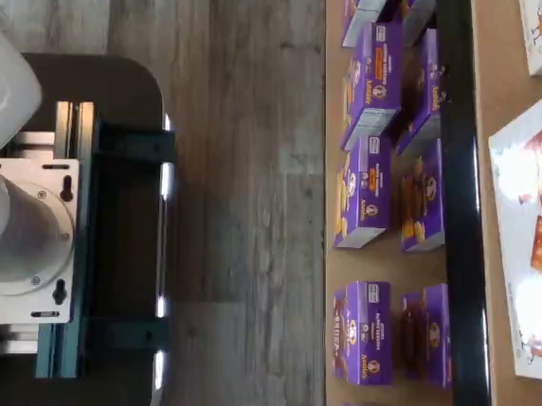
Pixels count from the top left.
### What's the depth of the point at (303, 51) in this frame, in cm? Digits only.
116

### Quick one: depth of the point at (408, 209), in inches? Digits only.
38

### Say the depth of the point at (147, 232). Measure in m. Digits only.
0.73

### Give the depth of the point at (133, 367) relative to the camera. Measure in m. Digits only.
0.68

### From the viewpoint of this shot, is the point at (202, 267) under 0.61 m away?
nope

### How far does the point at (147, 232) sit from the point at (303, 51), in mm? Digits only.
599

